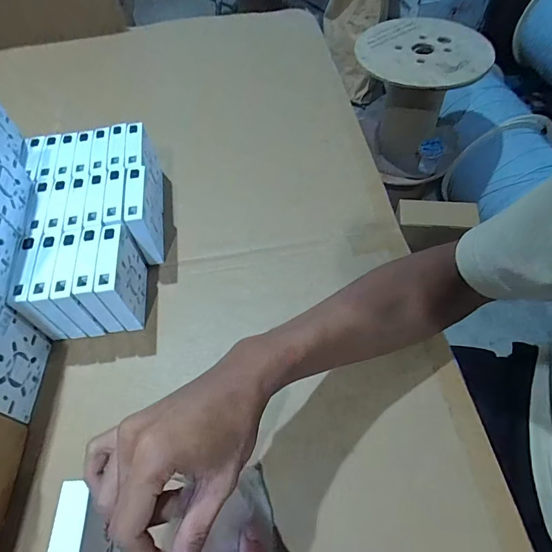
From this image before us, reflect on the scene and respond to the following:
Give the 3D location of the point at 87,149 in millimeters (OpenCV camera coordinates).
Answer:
(-237, -159, 498)

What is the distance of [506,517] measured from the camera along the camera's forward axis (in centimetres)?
32.4

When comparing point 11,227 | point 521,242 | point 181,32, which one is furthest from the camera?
point 181,32

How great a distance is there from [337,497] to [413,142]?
108.4 centimetres

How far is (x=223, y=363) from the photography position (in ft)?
0.917

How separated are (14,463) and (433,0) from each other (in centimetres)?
191.5

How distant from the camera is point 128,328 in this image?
1.458 feet

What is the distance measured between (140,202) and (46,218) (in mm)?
105

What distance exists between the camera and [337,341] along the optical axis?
0.318 meters

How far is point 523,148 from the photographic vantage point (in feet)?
3.806

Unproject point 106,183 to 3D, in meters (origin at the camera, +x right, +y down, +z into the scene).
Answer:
(-0.198, -0.108, 0.464)

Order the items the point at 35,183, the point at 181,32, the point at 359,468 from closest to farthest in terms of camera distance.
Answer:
the point at 359,468, the point at 35,183, the point at 181,32

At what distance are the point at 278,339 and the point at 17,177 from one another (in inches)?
14.09

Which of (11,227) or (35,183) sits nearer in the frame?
(11,227)

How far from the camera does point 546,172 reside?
1.119m

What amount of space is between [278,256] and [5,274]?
11.44 inches

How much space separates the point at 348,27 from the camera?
1630 millimetres

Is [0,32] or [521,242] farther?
[0,32]

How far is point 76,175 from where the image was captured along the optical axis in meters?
0.474

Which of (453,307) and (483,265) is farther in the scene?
(453,307)

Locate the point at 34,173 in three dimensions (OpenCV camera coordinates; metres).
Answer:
(-0.293, -0.124, 0.481)

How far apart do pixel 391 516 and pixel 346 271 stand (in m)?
0.253

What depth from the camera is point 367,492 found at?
34.8cm
